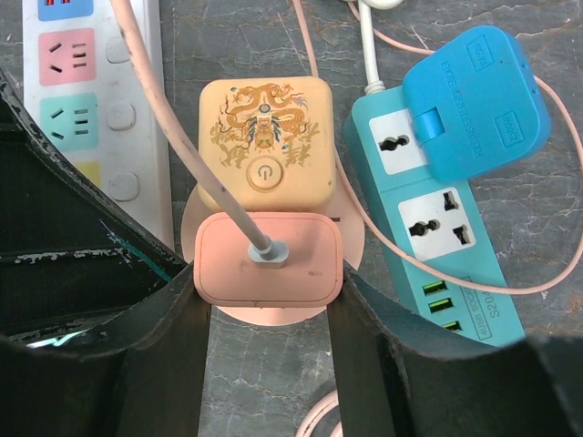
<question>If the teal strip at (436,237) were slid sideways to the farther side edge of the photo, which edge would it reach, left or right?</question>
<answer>left</answer>
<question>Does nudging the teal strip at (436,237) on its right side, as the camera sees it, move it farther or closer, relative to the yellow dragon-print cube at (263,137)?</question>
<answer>closer</answer>
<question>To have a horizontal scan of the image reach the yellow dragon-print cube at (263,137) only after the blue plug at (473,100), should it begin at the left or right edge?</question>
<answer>right</answer>
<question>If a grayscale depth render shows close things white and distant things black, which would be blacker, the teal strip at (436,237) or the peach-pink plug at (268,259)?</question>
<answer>the teal strip</answer>
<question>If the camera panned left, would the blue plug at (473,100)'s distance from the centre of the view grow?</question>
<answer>yes</answer>
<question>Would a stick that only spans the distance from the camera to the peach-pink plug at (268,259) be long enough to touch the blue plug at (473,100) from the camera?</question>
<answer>no</answer>
